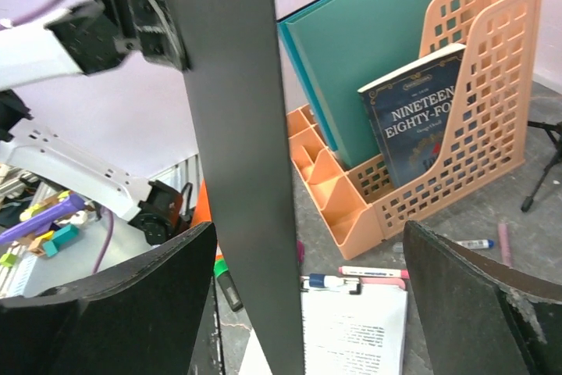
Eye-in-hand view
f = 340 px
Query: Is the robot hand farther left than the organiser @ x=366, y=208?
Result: yes
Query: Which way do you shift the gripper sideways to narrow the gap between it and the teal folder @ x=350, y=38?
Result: right
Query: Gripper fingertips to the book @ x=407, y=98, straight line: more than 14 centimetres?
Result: yes
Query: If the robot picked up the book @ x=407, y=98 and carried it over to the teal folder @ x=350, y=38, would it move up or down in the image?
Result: up
